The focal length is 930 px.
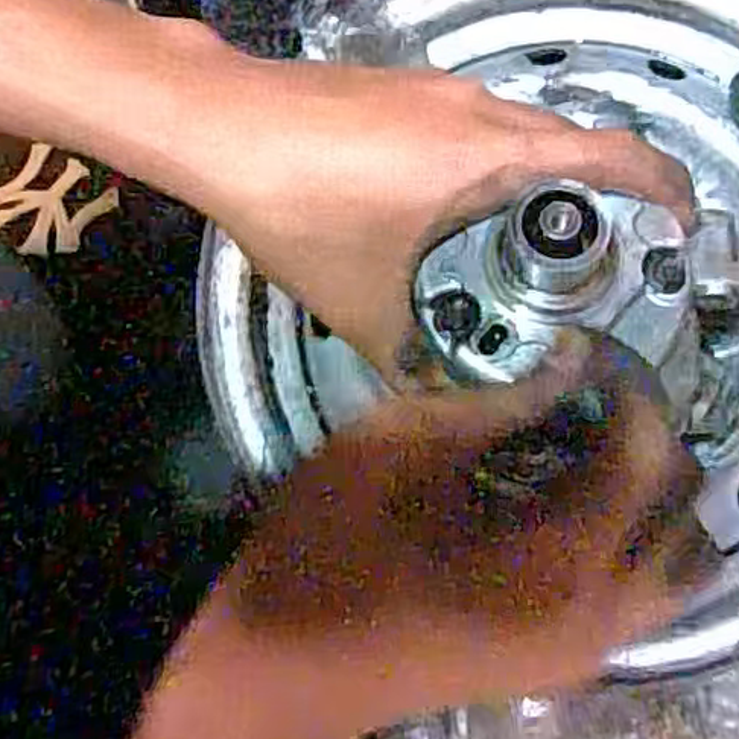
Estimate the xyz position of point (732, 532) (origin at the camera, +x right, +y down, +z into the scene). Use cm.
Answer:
(16.9, 7.6, 43.0)

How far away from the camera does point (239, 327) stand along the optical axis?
0.461 metres

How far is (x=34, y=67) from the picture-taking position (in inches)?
11.04

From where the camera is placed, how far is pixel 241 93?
283 mm

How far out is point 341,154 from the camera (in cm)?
28.4

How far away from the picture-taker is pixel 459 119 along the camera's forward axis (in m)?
0.289

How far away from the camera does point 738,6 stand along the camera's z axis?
454 millimetres

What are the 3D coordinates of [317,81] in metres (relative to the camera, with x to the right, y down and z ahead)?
(-0.017, -0.093, 0.293)

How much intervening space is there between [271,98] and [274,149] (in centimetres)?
1.7

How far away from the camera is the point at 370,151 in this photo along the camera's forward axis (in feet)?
0.930

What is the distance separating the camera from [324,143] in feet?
0.931

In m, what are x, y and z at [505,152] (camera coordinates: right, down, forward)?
(0.042, -0.068, 0.282)

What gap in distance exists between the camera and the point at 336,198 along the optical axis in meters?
0.286
